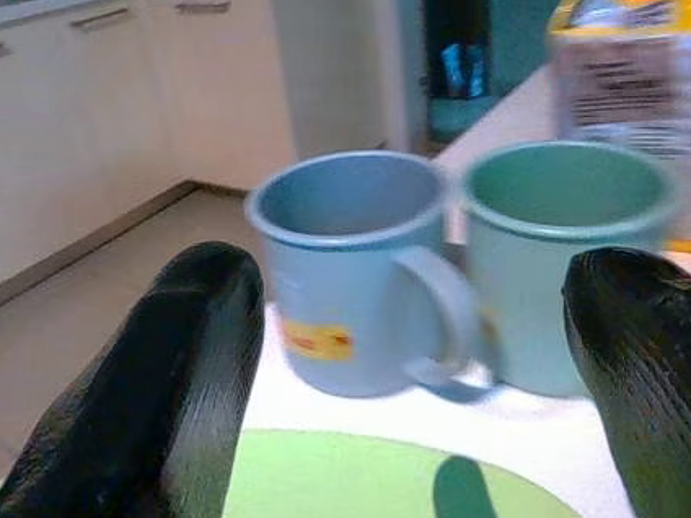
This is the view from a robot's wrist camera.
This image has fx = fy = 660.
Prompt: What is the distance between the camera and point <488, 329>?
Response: approximately 26.2 cm

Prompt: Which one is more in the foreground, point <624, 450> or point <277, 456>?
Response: point <624, 450>

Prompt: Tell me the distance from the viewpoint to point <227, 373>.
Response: approximately 8.2 cm

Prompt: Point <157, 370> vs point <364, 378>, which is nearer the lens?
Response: point <157, 370>

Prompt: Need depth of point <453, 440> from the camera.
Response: approximately 25.2 cm

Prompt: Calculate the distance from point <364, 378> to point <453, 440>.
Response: approximately 4.2 cm

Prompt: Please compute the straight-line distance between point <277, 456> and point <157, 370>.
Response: approximately 18.5 cm

